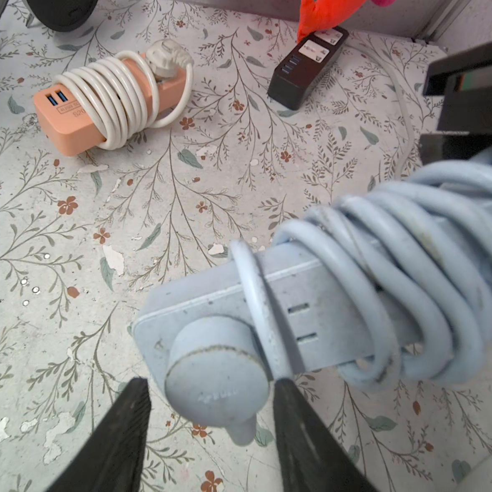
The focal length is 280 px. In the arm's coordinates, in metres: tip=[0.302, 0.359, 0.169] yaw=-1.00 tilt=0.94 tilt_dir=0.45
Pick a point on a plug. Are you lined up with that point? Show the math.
Plug: at (216, 372)
Where the gripper would land, going straight down: (212, 396)
Error right in the picture ≈ -0.001 m
Error up in the picture ≈ 0.006 m
Picture right, in the arm's axes = (cos(yaw), sin(yaw)) = (cos(-1.00), sin(-1.00)) = (0.540, -0.841)
Picture up, in the arm's axes = (-sin(yaw), cos(yaw)) = (0.841, 0.540)
Move = error right × picture right + error up × picture up = -0.001 × (0.540, -0.841) + 0.006 × (0.841, 0.540) = (0.005, 0.004) m
New position = tip + move = (0.302, 0.359) + (0.005, 0.004) = (0.307, 0.363) m
Distance to move = √(0.005² + 0.004²) = 0.006 m
Lined up (within 0.02 m)? 0.006 < 0.02, so yes
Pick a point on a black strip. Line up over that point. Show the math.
Black strip: at (302, 75)
Where the gripper would land, going straight down: (212, 396)
Error right in the picture ≈ 0.135 m
Error up in the picture ≈ 0.341 m
Picture right, in the arm's axes = (cos(yaw), sin(yaw)) = (cos(-1.00), sin(-1.00)) = (0.540, -0.841)
Picture up, in the arm's axes = (-sin(yaw), cos(yaw)) = (0.841, 0.540)
Move = error right × picture right + error up × picture up = 0.135 × (0.540, -0.841) + 0.341 × (0.841, 0.540) = (0.360, 0.071) m
New position = tip + move = (0.302, 0.359) + (0.360, 0.071) = (0.662, 0.430) m
Distance to move = √(0.360² + 0.071²) = 0.367 m
Already lined up (within 0.02 m)? 0.367 ≥ 0.02, so no
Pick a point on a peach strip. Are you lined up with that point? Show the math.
Peach strip: at (69, 118)
Where the gripper would land, going straight down: (212, 396)
Error right in the picture ≈ -0.117 m
Error up in the picture ≈ 0.205 m
Picture right, in the arm's axes = (cos(yaw), sin(yaw)) = (cos(-1.00), sin(-1.00)) = (0.540, -0.841)
Picture up, in the arm's axes = (-sin(yaw), cos(yaw)) = (0.841, 0.540)
Move = error right × picture right + error up × picture up = -0.117 × (0.540, -0.841) + 0.205 × (0.841, 0.540) = (0.109, 0.209) m
New position = tip + move = (0.302, 0.359) + (0.109, 0.209) = (0.411, 0.568) m
Distance to move = √(0.109² + 0.209²) = 0.236 m
Lined up (within 0.02 m)? 0.236 ≥ 0.02, so no
